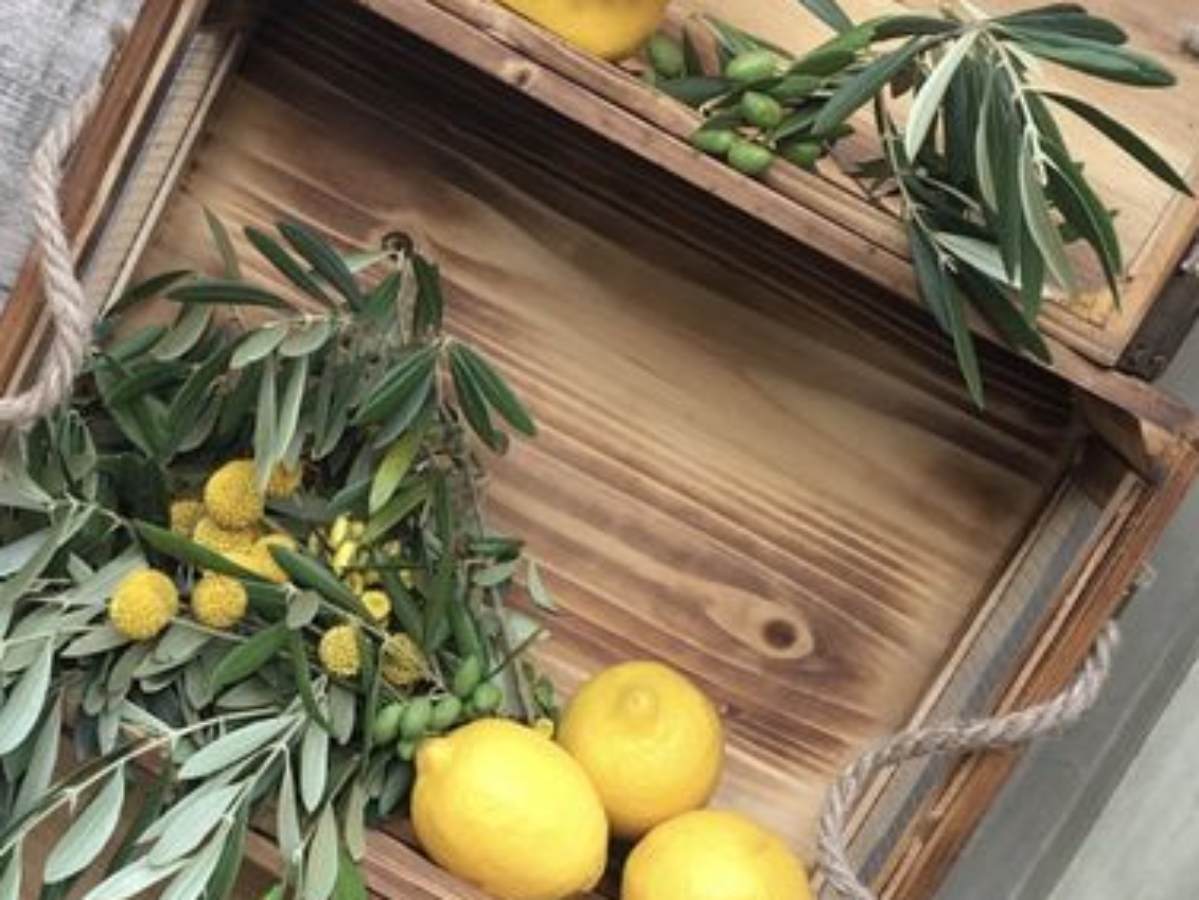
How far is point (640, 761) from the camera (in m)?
1.272
